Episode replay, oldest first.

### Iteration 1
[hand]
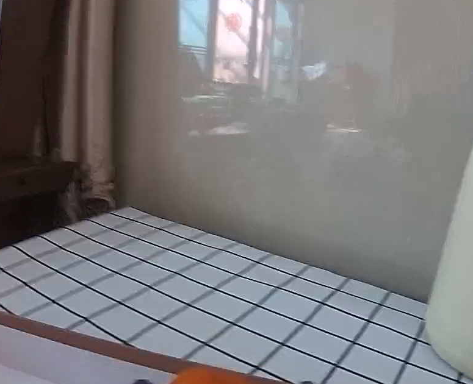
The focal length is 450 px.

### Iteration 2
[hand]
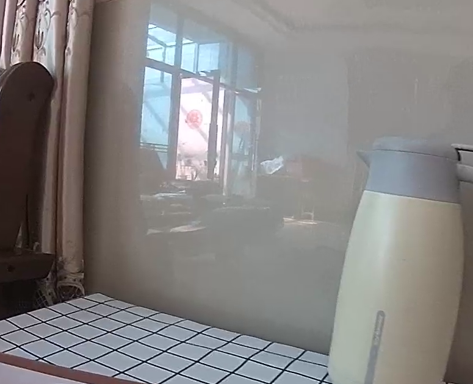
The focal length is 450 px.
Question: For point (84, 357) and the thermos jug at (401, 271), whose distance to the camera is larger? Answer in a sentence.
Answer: That would be point (84, 357).

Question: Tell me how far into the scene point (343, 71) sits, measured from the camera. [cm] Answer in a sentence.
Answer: It's 58.6 centimetres away.

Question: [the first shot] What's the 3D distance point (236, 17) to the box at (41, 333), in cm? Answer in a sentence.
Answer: It comes to 43.5 centimetres.

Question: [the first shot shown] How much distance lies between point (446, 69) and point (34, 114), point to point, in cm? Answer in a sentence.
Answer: I get 53.2 centimetres.

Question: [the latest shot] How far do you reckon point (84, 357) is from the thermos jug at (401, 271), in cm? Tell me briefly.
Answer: roughly 36.4 centimetres

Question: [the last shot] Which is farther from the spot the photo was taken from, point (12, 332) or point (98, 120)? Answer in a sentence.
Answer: It would be point (98, 120).

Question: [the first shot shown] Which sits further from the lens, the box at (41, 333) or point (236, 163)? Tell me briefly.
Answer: point (236, 163)

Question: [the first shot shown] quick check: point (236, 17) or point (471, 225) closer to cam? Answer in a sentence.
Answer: It looks like point (471, 225) is nearer.

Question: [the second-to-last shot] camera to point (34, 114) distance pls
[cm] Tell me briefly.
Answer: Approximately 60.9 centimetres.

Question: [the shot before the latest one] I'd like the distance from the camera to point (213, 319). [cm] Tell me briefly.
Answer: Somewhere near 37.5 centimetres.

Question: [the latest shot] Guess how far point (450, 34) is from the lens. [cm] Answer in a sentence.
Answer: It's about 51.6 centimetres away.

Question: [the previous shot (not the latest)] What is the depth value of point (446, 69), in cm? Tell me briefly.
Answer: About 41.9 centimetres from the camera.

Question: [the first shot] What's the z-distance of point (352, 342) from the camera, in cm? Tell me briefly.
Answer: Around 35.5 centimetres.

